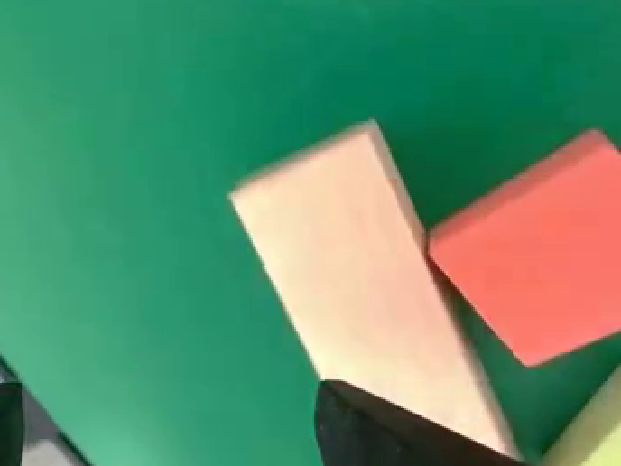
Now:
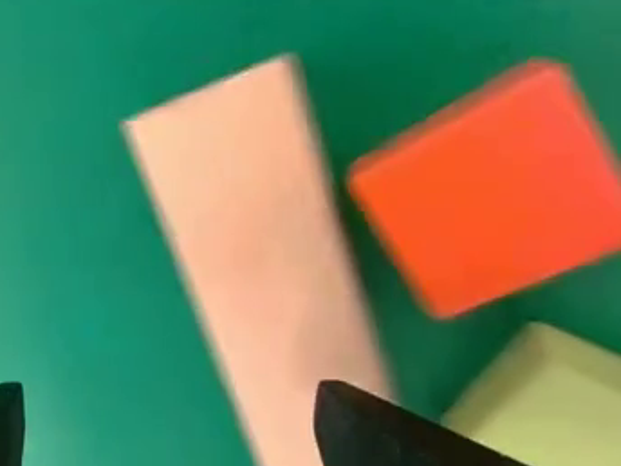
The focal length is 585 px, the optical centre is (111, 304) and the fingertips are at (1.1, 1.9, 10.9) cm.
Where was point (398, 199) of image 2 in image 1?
[484, 264]
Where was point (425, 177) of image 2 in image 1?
[506, 244]
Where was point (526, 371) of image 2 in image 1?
[617, 406]
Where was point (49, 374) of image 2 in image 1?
[161, 423]
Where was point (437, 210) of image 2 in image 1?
[522, 273]
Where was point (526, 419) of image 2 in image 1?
[616, 452]
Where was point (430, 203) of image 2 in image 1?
[515, 267]
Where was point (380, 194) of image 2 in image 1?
[458, 259]
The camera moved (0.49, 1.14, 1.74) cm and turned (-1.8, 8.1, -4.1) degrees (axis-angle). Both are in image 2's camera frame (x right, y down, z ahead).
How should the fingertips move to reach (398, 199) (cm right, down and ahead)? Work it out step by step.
Match in image 1: (484, 264)
Lens distortion: small
Corrected for the turn = (484, 264) rotated by (1.8, -8.1, 4.1) degrees = (380, 271)
Parallax in y = 271 - 199 = 72 px
Pixels from centre = 271 - 304 = -33 px
Depth = (focal length * move down - pixels from centre * move ahead) / parallax = (585 * 1.14 - (-33) * 1.74) / 72 = (666.9 - (-57.42)) / 72 = 724.32 / 72 = 10.1 cm
Right of the camera = (x - centre x) * depth / focal length = (398 - 111) * 10.1 / 585 = 5.0 cm
Down from the camera = (y - centre y) * depth / focal length = (199 - 304) * 10.1 / 585 = -1.8 cm
Offset = (right, down, depth) - fingertips = (5.0, -1.8, 10.1) - (1.1, 1.9, 10.9) = (3.9, -3.7, -0.8) cm
Between the fingers? no
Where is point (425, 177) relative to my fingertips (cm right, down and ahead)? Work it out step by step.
Match in image 1: (506, 244)
Lens distortion: small
Corrected for the turn = (506, 244) rotated by (1.8, -8.1, 4.1) degrees = (400, 254)
Parallax in y = 254 - 177 = 77 px
Pixels from centre = 254 - 304 = -50 px
Depth = (focal length * move down - pixels from centre * move ahead) / parallax = (585 * 1.14 - (-50) * 1.74) / 77 = (666.9 - (-87)) / 77 = 753.9 / 77 = 9.8 cm
Right of the camera = (x - centre x) * depth / focal length = (425 - 111) * 9.8 / 585 = 5.3 cm
Down from the camera = (y - centre y) * depth / focal length = (177 - 304) * 9.8 / 585 = -2.1 cm
Offset = (right, down, depth) - fingertips = (5.3, -2.1, 9.8) - (1.1, 1.9, 10.9) = (4.2, -4.0, -1.1) cm
Between the fingers? no
